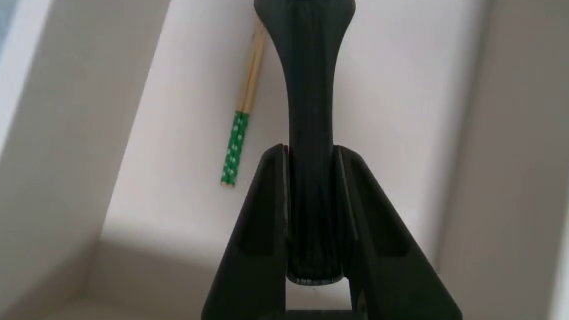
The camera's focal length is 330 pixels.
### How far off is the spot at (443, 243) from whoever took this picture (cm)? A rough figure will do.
31 centimeters

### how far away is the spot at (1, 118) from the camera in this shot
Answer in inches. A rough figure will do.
7 inches

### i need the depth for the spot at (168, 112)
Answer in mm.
338 millimeters

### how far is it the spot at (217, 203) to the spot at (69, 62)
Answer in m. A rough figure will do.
0.17 meters

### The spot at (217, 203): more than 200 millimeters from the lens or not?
yes

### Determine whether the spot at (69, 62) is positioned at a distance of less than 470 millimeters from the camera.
yes

